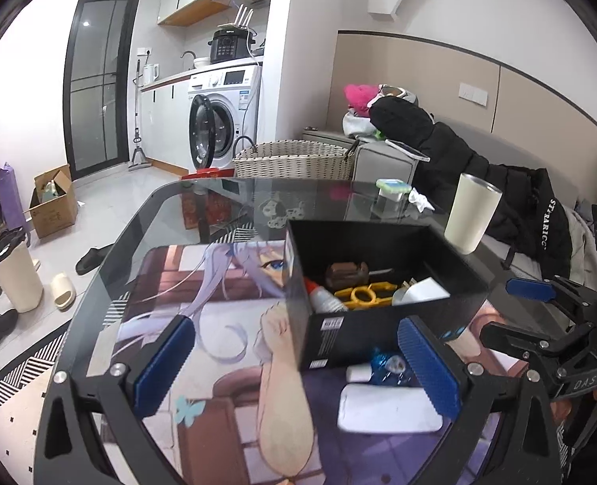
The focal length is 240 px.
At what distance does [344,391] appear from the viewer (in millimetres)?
156

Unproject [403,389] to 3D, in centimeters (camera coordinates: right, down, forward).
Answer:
(8.3, 11.5, 15.2)

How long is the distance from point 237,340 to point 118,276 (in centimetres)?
17.7

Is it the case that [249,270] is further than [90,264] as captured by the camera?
No

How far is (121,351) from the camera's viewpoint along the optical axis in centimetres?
15.6

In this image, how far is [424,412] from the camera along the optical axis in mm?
129

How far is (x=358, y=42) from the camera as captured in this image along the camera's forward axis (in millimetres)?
1113

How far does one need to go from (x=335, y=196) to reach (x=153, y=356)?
0.49 metres

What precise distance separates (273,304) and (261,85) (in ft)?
3.94

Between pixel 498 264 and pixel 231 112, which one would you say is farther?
pixel 231 112

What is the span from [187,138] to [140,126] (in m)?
1.00

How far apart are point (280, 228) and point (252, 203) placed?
0.349 ft

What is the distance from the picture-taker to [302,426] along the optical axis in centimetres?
13.5

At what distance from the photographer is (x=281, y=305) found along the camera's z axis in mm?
236

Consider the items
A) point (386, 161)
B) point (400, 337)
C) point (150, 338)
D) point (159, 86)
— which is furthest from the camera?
point (159, 86)

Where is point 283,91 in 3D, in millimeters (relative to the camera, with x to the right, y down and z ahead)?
(-74, -750, 1034)

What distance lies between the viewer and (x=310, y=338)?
0.15 meters

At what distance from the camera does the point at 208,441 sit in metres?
0.12

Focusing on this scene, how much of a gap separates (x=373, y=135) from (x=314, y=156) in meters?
0.37

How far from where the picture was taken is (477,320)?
9.05 inches

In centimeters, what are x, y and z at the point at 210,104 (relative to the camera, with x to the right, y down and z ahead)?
(-46.3, -72.8, 106.9)

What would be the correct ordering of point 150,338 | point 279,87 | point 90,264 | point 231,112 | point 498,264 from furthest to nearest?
point 231,112
point 279,87
point 90,264
point 498,264
point 150,338

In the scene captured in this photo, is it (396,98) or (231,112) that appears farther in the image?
(231,112)
